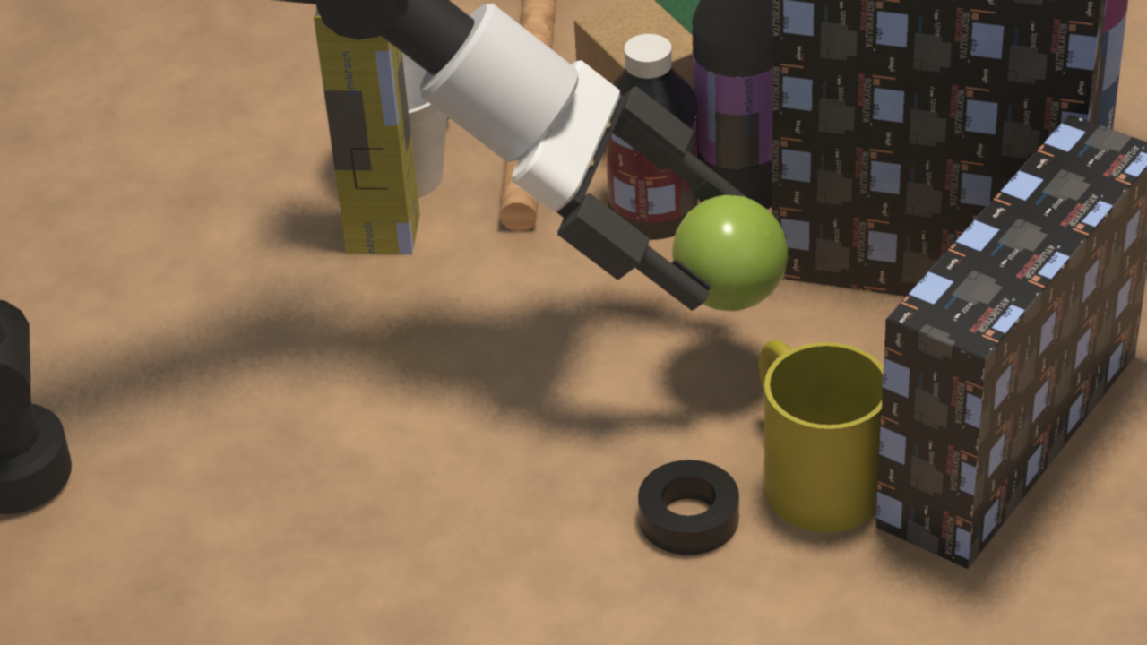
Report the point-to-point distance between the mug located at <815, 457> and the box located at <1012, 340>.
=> About 0.14 m.
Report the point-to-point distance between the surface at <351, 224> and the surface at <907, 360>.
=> About 0.45 m.
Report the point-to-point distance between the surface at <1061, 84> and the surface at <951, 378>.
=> About 0.22 m.
